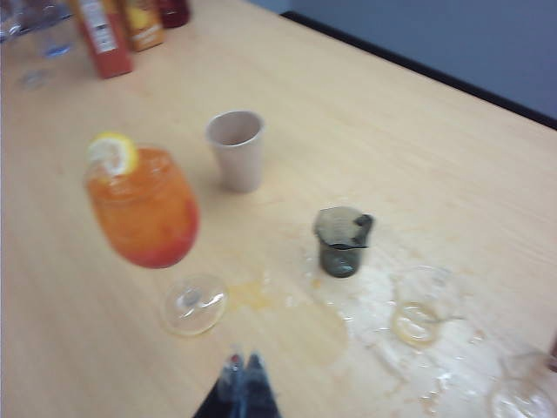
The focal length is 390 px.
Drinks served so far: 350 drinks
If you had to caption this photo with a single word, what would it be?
Spill
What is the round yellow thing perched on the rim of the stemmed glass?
A citrus slice
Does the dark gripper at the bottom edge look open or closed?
It looks closed
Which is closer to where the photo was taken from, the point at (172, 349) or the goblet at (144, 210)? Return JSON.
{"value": "goblet at (144, 210)"}
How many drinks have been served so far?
So far, 350 drinks have been served.
